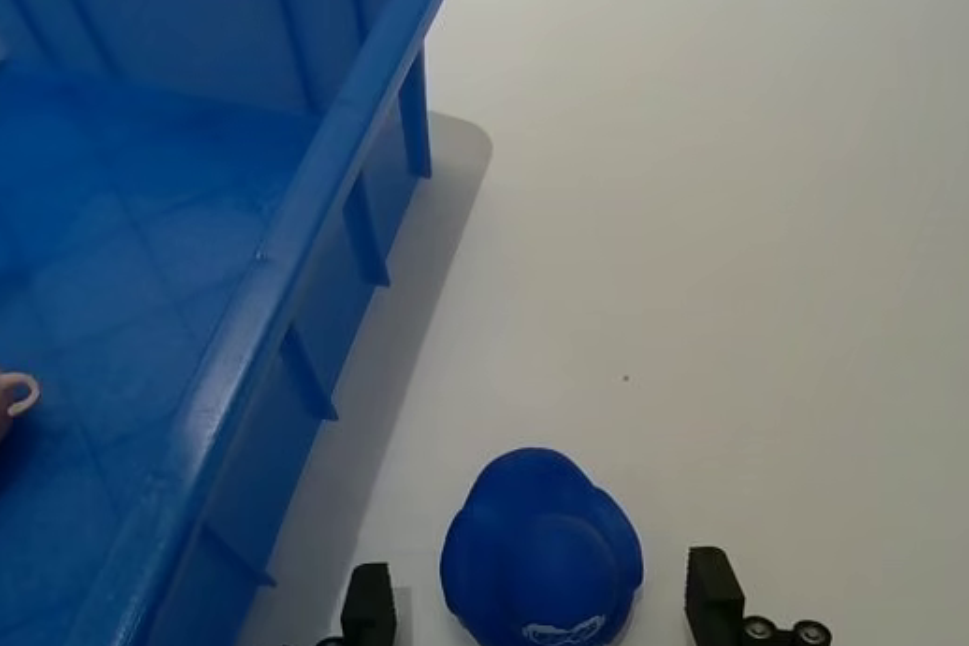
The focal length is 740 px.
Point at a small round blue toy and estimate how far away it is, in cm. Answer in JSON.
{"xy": [541, 568], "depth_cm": 14.9}
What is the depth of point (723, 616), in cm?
15.5
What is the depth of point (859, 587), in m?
0.193
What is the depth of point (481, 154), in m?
0.262
